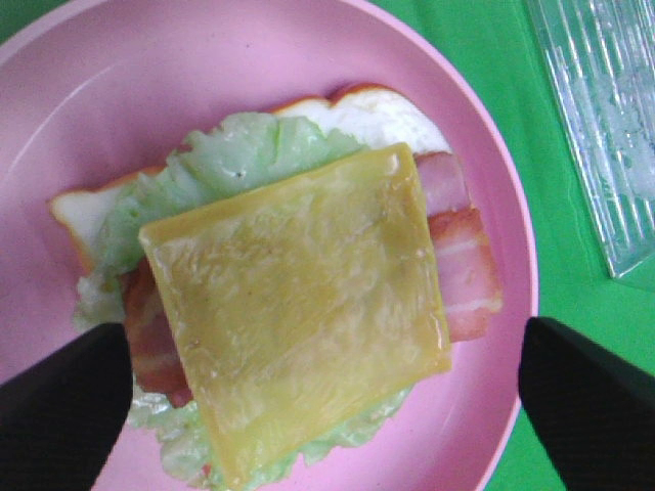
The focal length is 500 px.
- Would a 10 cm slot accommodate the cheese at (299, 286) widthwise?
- Yes.
